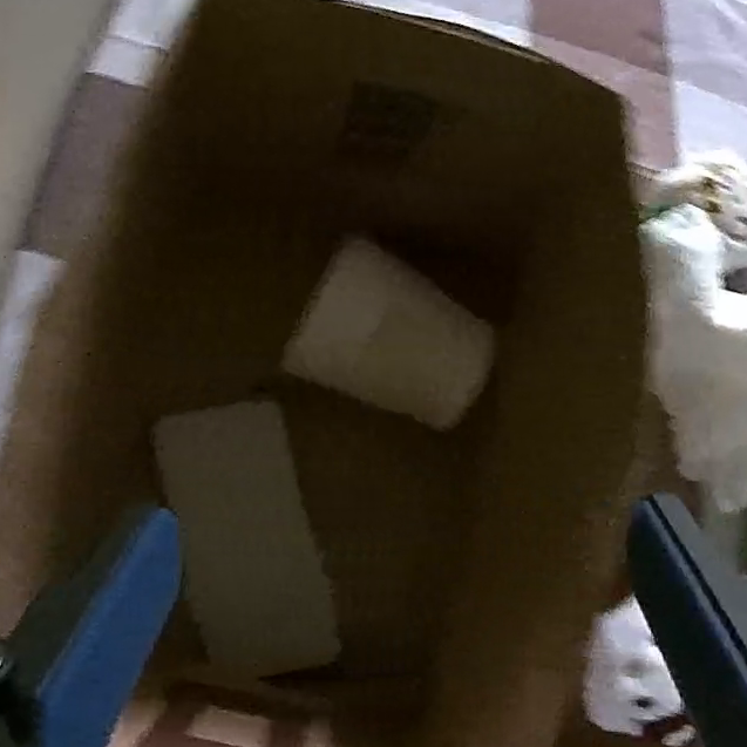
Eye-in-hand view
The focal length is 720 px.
<question>What's the end-to-end length of the paper cup at pixel <380, 338>?</question>
<answer>Approx. 7.7 centimetres.</answer>
<question>Please work out how wide the paper cup at pixel <380, 338> is.</question>
<answer>Approx. 5.4 centimetres.</answer>
<question>Seen from the camera, which is farther off, the paper cup at pixel <380, 338> or the brown-and-white checked cloth?</question>
<answer>The brown-and-white checked cloth.</answer>
